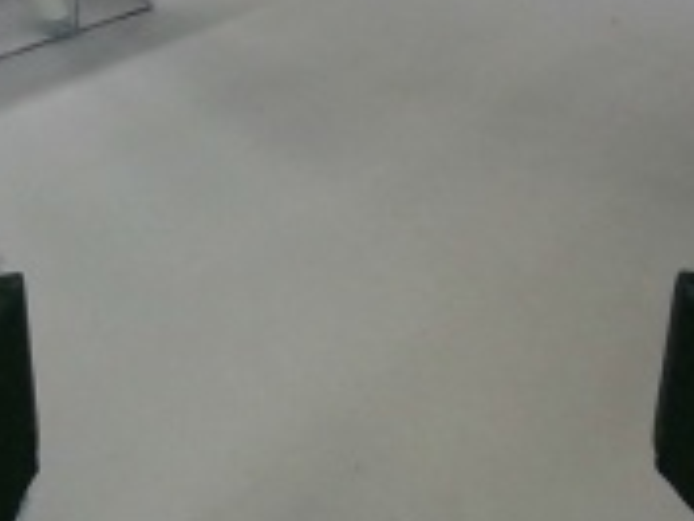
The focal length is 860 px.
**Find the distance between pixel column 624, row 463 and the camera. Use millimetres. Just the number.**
222

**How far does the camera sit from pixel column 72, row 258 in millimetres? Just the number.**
233

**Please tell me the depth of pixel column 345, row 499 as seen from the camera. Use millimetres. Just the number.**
196

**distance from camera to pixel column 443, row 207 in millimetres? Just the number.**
286

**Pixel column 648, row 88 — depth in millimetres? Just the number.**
378

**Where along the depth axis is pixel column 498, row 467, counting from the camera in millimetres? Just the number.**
212

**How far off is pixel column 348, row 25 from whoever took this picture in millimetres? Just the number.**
367

